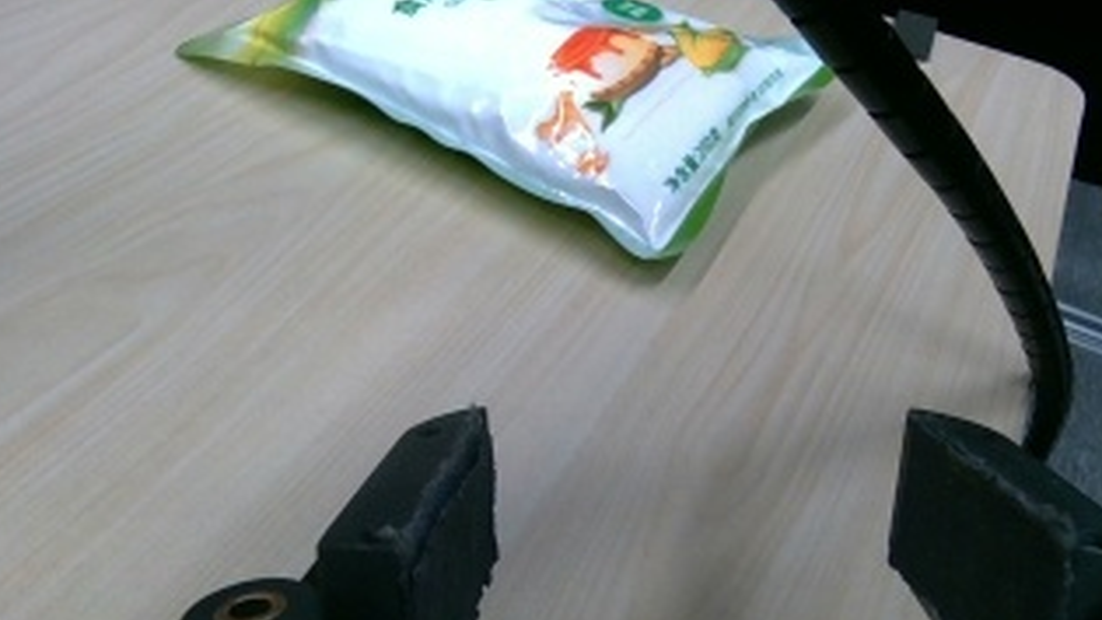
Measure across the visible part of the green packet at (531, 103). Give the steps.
Actual size ≈ 20.1 cm
Edge pixels: (215, 32), (734, 150)
Apparent size = sqrt((734 - 215)^2 + (150 - 32)^2) = 532 px
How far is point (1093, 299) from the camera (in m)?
1.241
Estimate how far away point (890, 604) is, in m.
0.177
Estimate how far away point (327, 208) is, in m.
0.244
